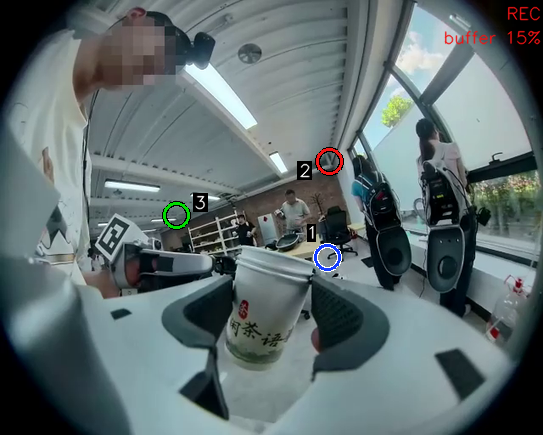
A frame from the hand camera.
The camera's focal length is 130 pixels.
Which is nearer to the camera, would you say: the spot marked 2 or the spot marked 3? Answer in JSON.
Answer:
{"value": "spot marked 2"}
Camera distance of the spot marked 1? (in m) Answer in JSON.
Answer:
{"value_m": 2.85}
